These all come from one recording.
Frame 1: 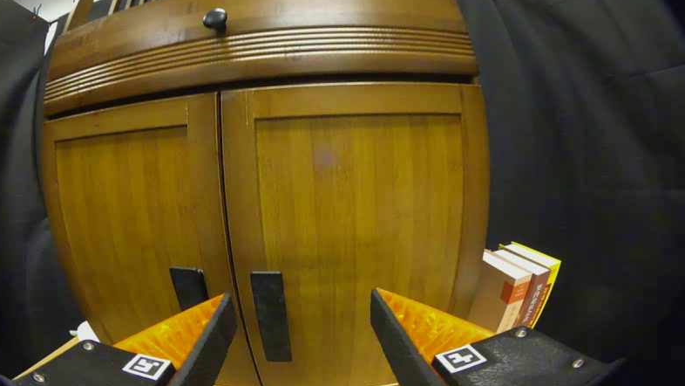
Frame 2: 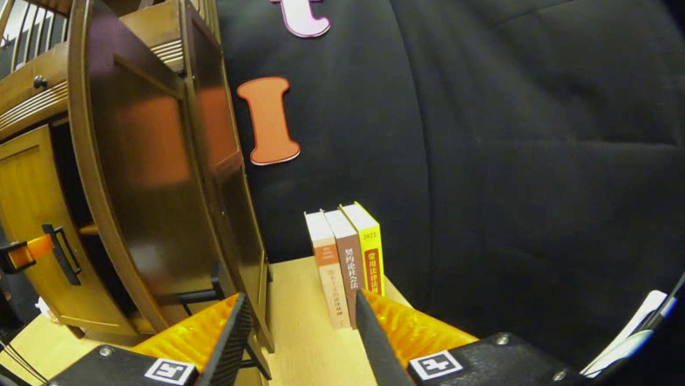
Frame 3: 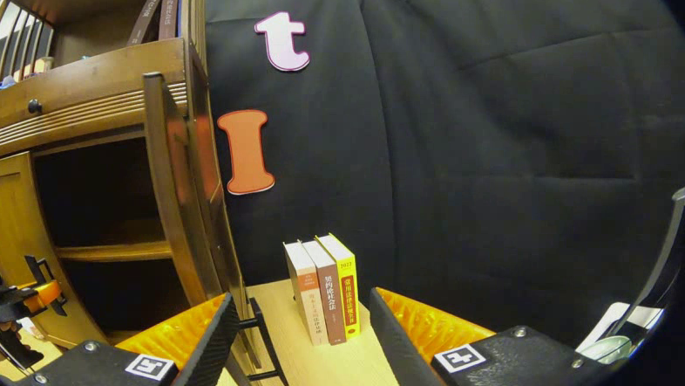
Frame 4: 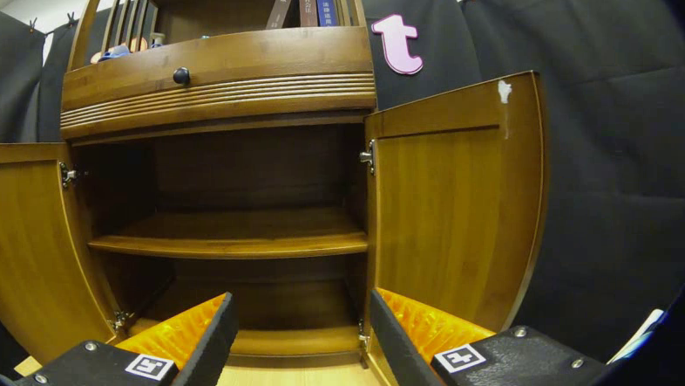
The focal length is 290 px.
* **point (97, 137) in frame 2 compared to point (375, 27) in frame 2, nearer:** Point (97, 137) in frame 2.
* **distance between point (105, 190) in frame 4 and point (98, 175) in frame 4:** 0.048 metres.
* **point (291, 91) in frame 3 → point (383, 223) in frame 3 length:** 0.729 metres.
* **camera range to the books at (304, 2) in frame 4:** 0.567 metres.
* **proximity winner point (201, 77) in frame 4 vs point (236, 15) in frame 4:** Point (201, 77) in frame 4.
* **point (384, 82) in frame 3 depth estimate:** 1.156 metres.
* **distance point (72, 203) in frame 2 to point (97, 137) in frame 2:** 0.458 metres.
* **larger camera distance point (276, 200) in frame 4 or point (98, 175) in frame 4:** Point (276, 200) in frame 4.
